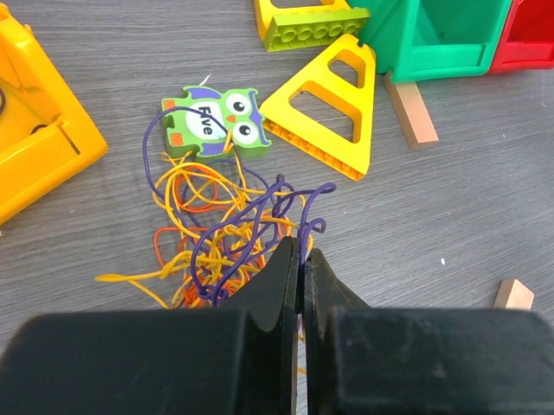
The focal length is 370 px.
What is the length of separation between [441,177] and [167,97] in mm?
241

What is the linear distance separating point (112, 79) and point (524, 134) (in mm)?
401

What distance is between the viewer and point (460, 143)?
35.0 centimetres

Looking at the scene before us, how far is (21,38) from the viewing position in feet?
0.588

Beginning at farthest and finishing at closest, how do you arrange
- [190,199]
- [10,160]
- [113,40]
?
1. [113,40]
2. [190,199]
3. [10,160]

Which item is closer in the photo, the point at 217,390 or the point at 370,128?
the point at 217,390

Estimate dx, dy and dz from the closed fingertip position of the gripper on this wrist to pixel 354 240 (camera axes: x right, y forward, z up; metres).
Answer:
(0.050, 0.135, -0.007)

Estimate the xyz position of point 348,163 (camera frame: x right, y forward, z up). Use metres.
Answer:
(0.056, 0.286, 0.034)

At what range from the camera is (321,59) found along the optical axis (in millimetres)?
309

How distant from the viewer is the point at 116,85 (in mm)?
268

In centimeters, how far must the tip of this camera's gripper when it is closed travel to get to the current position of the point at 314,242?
12.7

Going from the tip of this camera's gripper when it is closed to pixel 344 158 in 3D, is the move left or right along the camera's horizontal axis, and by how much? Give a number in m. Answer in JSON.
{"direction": "right", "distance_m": 0.043}

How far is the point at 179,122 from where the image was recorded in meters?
0.253

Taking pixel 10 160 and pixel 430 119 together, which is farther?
pixel 430 119

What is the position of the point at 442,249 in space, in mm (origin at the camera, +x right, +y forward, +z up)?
(141, 306, -36)

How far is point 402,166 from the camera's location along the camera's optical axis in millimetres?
320

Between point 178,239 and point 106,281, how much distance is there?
0.048 metres

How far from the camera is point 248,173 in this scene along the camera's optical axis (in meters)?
0.276

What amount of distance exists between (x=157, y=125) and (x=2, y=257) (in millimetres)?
120

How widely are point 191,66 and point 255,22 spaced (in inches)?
2.98

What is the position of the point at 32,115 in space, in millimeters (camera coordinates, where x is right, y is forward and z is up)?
(-149, 242, 57)

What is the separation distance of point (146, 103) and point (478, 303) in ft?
0.995

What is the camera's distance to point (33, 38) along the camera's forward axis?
0.182 metres

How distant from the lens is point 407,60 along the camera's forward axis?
0.993ft

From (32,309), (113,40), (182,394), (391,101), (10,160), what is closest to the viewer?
(182,394)

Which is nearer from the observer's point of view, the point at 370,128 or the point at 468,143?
the point at 370,128

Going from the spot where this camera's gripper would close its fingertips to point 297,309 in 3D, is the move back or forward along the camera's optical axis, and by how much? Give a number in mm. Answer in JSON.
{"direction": "back", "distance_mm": 55}
